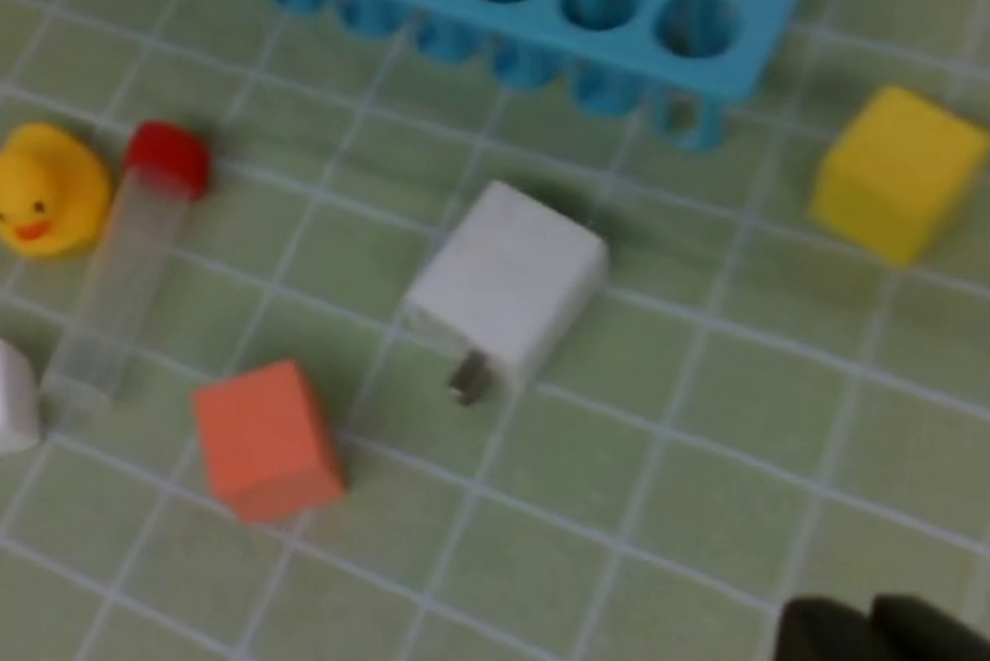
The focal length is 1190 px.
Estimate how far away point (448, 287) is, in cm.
39.8
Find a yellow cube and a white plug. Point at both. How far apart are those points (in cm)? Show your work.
Yellow cube: at (894, 180), depth: about 37.9 cm
White plug: at (517, 271), depth: about 39.5 cm
Offset in the image plane: about 12.0 cm
Depth offset = 39.5 - 37.9 = 1.6 cm
Straight-line distance = sqrt(offset in the image plane^2 + depth offset^2) = sqrt(12.0^2 + 1.6^2) = 12.1 cm
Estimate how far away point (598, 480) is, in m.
0.393
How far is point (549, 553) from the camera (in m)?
0.386
